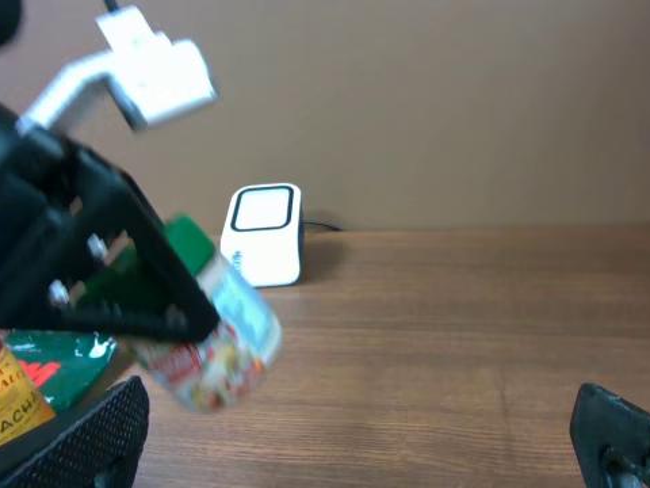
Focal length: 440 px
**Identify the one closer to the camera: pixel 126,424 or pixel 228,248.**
Pixel 126,424

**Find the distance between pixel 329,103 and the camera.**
Approximately 573 mm

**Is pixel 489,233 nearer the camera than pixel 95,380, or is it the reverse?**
Pixel 95,380

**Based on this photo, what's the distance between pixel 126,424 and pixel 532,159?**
Approximately 580 mm

